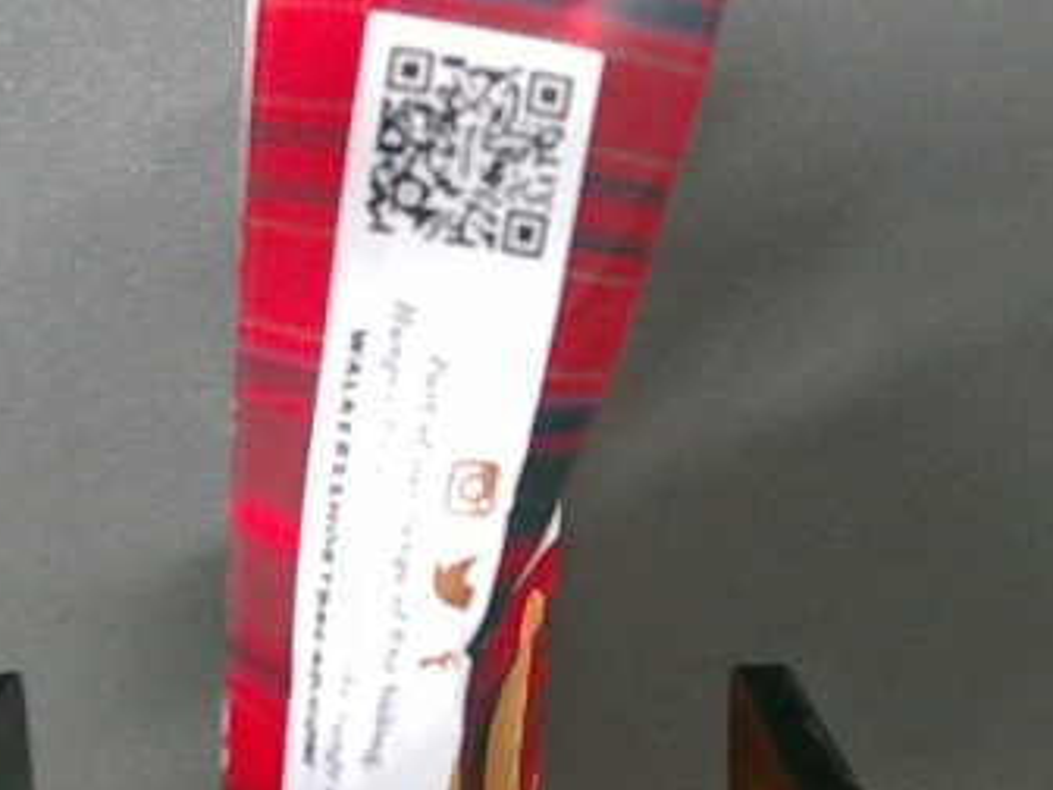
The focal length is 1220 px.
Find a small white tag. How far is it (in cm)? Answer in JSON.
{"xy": [468, 139], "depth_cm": 10.0}
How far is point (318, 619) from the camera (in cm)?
10.9
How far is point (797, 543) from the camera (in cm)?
21.1
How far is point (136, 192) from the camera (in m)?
0.20
